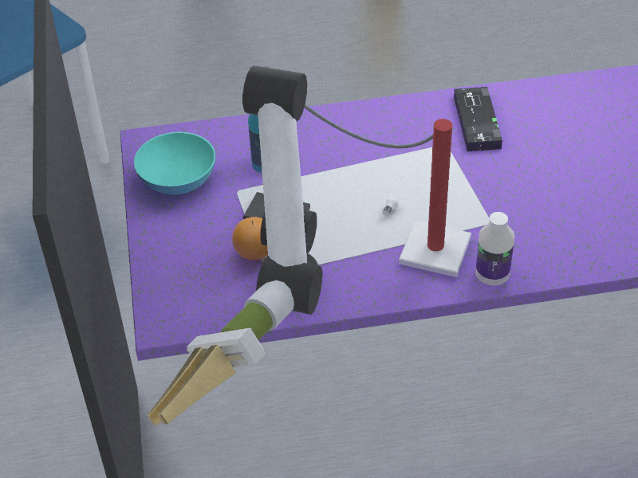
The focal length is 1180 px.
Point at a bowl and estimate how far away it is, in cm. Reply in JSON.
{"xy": [175, 162], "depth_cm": 220.9}
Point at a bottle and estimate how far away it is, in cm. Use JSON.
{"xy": [494, 250], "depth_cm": 191.9}
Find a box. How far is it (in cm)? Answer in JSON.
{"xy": [478, 119], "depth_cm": 224.9}
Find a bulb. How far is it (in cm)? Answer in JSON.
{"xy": [390, 205], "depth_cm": 209.3}
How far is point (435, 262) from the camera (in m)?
1.997
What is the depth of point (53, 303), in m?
3.083
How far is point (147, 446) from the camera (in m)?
2.760
